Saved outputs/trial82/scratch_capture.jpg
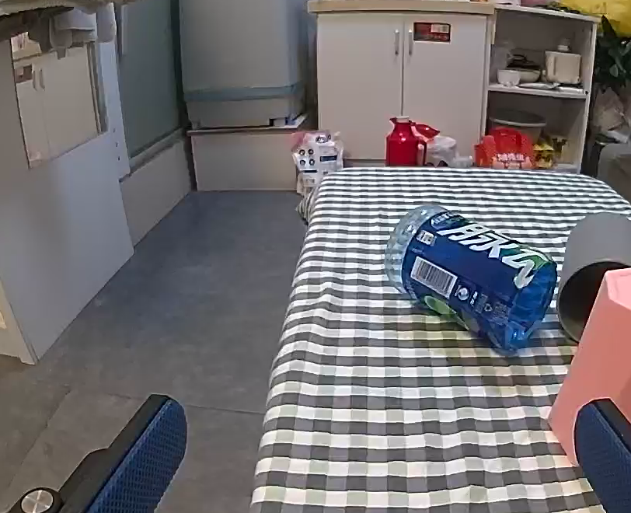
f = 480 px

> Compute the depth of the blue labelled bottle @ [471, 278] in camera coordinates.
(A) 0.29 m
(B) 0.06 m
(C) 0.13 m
(A) 0.29 m
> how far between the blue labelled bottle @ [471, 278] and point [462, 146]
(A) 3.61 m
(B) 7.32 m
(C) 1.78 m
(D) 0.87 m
(C) 1.78 m
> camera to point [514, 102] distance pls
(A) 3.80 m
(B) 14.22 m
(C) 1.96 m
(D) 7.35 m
(C) 1.96 m
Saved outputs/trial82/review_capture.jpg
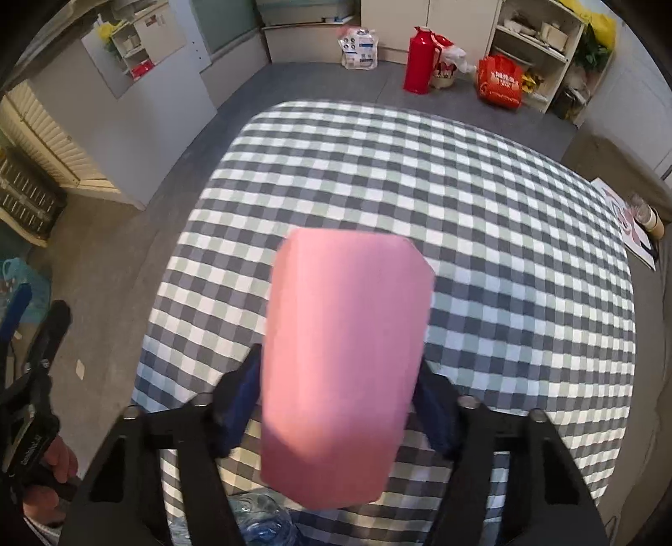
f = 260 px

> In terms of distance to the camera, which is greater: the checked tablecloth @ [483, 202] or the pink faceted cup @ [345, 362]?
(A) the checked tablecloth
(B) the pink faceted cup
(A) the checked tablecloth
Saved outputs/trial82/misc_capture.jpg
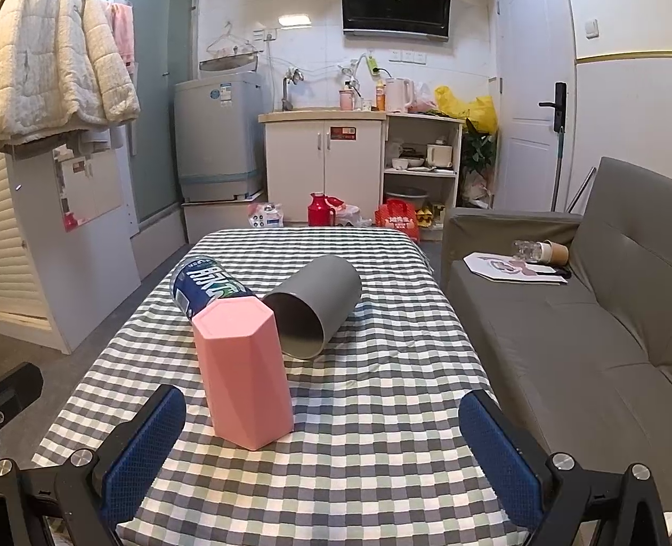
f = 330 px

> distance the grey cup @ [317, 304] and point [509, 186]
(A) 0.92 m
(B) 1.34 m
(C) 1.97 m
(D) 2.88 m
(C) 1.97 m
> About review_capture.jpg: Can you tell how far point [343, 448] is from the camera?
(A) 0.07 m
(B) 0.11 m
(A) 0.07 m
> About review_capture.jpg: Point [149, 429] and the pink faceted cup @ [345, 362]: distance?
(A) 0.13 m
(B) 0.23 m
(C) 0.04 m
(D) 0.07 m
(D) 0.07 m
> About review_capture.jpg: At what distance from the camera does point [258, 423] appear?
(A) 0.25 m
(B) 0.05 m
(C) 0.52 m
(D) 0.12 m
(D) 0.12 m
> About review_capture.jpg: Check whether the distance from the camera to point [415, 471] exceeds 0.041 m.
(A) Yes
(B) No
(A) Yes
